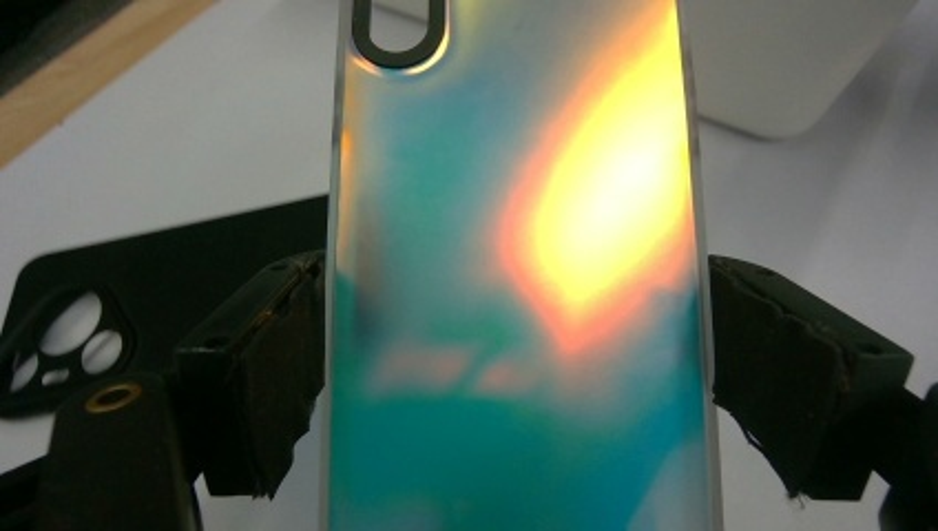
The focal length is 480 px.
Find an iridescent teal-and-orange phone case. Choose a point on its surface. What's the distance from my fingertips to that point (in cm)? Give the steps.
Where the fingertips would meet: pixel (509, 298), depth ≈ 11.4 cm
Iridescent teal-and-orange phone case: pixel (509, 275), depth ≈ 8.2 cm
Ahead = object depth - fingertip depth = 8.2 - 11.4 = -3.2 cm
Right of the fingertips ≈ -0.3 cm
Down from the fingertips ≈ -0.6 cm
Total distance = √(ahead² + right² + down²) = √((-3.2)² + (-0.3)² + (-0.6)²) = 3.3 cm
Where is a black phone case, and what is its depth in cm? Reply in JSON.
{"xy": [67, 332], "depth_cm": 20.2}
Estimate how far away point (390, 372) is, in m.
0.079
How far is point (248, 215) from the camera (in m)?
0.222
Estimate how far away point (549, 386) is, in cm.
7.9
